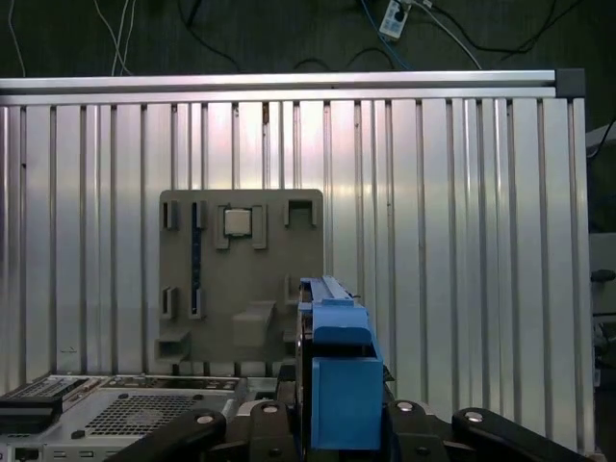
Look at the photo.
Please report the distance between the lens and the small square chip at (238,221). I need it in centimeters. Somewhere near 47.7 cm.
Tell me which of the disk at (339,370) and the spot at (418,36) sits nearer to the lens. Closer: the disk at (339,370)
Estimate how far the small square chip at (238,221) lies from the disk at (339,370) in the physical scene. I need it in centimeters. Just about 38.1 cm.
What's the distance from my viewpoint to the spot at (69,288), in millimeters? Close to 492 mm.
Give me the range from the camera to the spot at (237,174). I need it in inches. 19.6 in, roughly.
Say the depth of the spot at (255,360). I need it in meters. 0.483 m from the camera.
